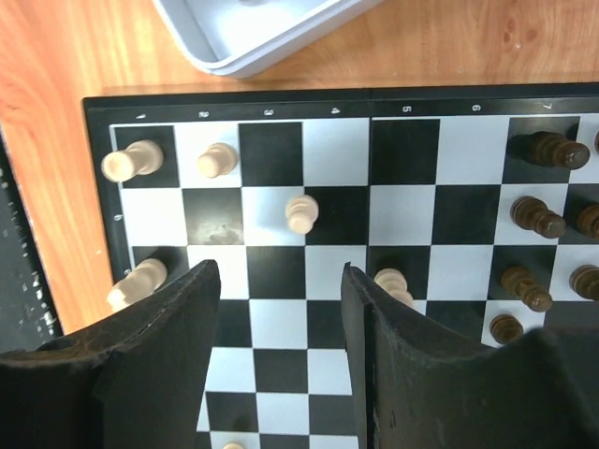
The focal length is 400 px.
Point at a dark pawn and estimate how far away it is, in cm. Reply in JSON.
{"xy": [533, 217], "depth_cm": 18.0}
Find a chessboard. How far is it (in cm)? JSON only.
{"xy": [404, 163], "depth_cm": 19.5}
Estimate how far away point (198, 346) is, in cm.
11.5
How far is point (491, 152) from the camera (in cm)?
19.0
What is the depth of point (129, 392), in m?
0.069
